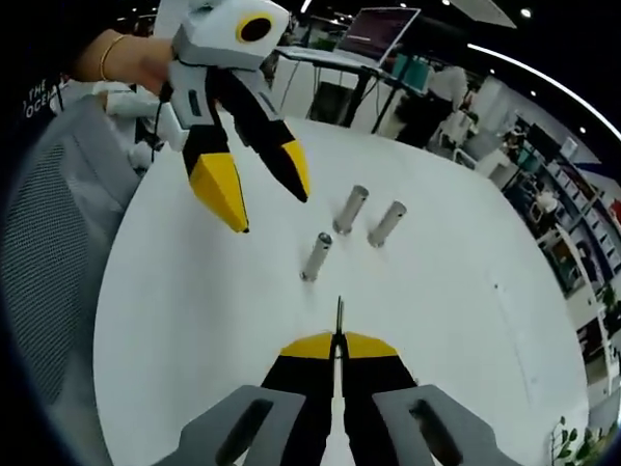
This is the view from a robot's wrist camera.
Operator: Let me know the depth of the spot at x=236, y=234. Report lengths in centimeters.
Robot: Approx. 23.7 centimeters.
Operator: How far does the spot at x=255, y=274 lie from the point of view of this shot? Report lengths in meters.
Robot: Approx. 0.213 meters.
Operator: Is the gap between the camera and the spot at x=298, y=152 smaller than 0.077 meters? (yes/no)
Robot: No.
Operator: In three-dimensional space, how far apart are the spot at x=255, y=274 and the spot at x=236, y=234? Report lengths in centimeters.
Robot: Approx. 5.5 centimeters.
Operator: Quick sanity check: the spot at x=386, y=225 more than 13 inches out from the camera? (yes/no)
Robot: No.
